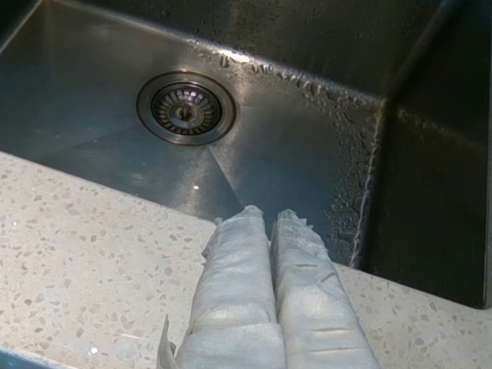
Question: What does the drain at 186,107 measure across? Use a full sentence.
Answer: The physical width of the drain at 186,107 comes out to 4.6 inches.

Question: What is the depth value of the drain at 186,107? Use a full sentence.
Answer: Relative to the camera, the drain at 186,107 sits at a depth of 23.6 inches.

